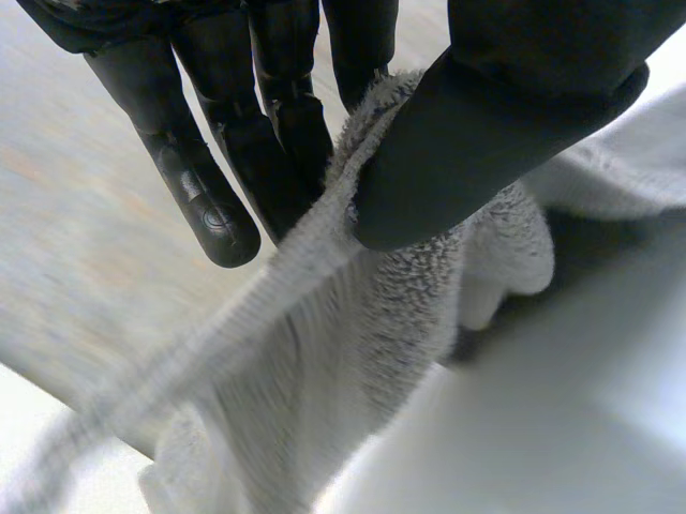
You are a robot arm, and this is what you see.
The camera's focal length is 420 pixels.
(1) Please report the distance between the lens and the spot at (46, 222). Tell me briefly.
Solution: Roughly 55.1 cm from the viewpoint.
(2) Please estimate how far the spot at (125, 145) lies from the spot at (55, 360). Tell me briefly.
Solution: Around 30.3 cm.
(3) I'd like the distance from the camera to the spot at (55, 360). Tell me briefly.
Solution: It's roughly 55.7 cm from the lens.
(4) Estimate how far from the lens the spot at (147, 181) is. Tell me briefly.
Solution: The spot at (147, 181) sits about 56.3 cm away.
(5) Estimate how far the spot at (89, 81) lies from the spot at (147, 181) in the physical scene. Tell me briefly.
Solution: Straight line: 14.7 cm.
(6) What's the spatial distance between the spot at (120, 303) and the spot at (46, 222)? Tell me briefly.
Solution: Roughly 14.3 cm in a straight line.
